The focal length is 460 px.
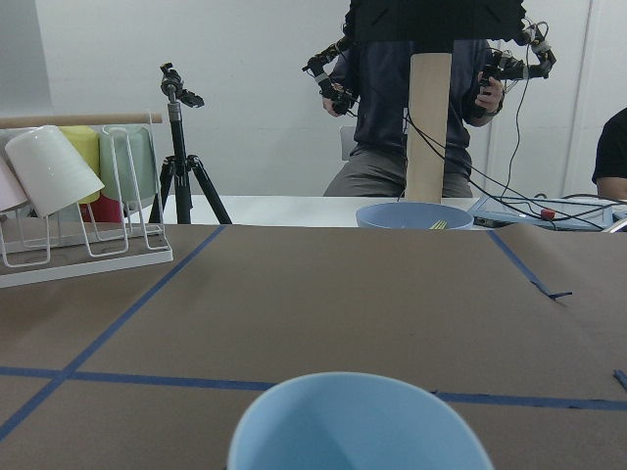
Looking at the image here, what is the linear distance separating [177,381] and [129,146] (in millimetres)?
331

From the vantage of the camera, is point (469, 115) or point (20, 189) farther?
point (469, 115)

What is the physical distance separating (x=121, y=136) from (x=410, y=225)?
527mm

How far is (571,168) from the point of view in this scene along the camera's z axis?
2.51 m

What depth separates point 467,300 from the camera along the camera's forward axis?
0.45m

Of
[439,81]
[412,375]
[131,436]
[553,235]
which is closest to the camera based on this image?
[131,436]

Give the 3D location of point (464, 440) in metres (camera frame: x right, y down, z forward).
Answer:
(0.056, 0.076, 0.170)

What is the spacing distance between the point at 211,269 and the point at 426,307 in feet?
0.82

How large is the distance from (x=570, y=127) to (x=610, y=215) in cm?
169.0

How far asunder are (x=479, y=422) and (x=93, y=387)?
10.22 inches

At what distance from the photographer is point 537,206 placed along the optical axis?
42.72 inches

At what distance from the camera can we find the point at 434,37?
1.15 meters

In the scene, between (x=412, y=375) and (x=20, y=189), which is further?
(x=20, y=189)

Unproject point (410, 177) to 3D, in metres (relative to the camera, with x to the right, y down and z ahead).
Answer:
(0.269, -0.167, 1.268)

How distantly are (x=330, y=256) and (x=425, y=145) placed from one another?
2.472 ft

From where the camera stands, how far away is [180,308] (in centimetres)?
43.5

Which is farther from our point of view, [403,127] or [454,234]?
[403,127]

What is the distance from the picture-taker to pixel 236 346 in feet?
1.21

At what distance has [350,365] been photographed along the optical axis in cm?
34.0

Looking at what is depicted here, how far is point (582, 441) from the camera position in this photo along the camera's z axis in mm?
263

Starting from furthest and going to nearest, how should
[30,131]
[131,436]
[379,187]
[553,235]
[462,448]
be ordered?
[379,187] > [553,235] > [30,131] > [131,436] > [462,448]

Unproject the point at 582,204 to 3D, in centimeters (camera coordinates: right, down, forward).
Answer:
(66.1, -8.3, 112.1)

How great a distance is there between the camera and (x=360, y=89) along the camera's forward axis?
1.63 m
